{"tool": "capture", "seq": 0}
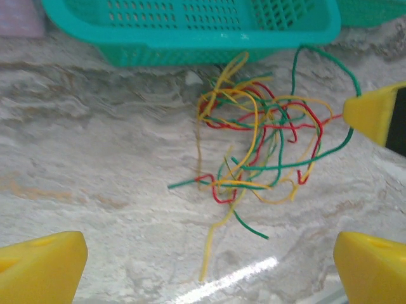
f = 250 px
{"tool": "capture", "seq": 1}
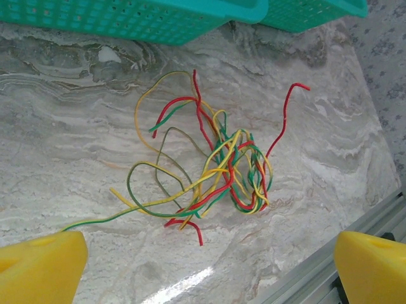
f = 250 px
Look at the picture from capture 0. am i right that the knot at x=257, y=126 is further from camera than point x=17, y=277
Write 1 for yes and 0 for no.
1
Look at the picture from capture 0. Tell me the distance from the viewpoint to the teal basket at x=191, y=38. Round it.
About 7 inches
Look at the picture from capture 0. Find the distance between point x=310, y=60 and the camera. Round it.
About 15 inches
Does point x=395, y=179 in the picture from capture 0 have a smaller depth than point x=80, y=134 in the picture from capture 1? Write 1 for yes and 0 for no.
0
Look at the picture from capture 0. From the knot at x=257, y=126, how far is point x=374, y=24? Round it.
About 12 inches
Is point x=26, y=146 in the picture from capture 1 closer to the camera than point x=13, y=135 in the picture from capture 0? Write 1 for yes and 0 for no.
1
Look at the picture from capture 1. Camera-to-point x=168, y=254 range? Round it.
About 9 inches
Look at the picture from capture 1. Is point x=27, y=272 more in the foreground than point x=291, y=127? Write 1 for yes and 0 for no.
1
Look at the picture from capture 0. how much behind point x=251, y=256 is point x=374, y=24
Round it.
About 5 inches
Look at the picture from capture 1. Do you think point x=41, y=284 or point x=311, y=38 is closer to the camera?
Point x=41, y=284
